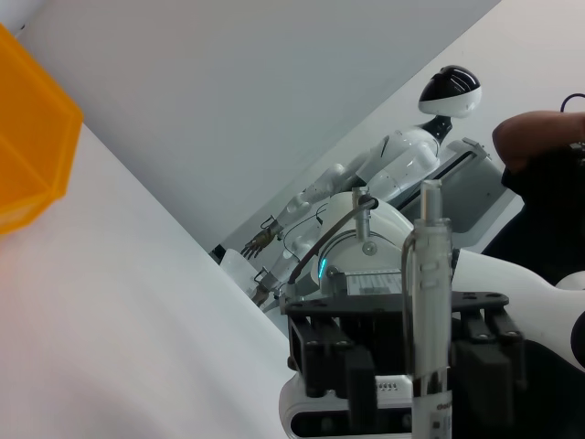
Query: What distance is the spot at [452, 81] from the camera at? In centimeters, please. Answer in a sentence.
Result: Looking through the camera, the spot at [452, 81] is about 201 cm away.
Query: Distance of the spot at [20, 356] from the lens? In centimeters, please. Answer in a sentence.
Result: The spot at [20, 356] sits 39 cm from the camera.
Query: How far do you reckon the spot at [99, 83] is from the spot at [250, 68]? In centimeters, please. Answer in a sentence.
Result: The spot at [250, 68] lies at a distance from the spot at [99, 83] of about 21 cm.
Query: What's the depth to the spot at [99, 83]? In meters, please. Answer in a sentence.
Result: The camera sees the spot at [99, 83] at a depth of 0.79 m.
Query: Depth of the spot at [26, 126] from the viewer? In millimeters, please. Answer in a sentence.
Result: The z-distance from the camera to the spot at [26, 126] is 445 mm.
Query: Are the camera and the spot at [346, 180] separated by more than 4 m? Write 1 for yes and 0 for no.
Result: 0
